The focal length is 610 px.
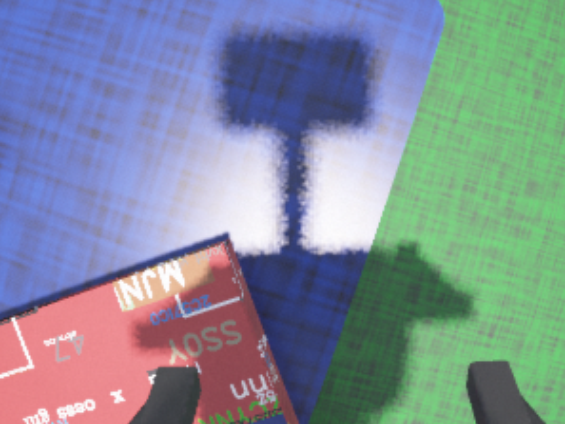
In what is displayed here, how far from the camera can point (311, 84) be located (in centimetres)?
25.3

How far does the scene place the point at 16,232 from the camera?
0.854 feet

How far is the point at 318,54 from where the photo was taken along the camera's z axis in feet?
0.828

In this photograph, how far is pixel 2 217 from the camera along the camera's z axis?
26.0 cm

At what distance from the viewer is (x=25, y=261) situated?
0.856ft

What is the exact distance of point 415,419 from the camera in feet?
0.857
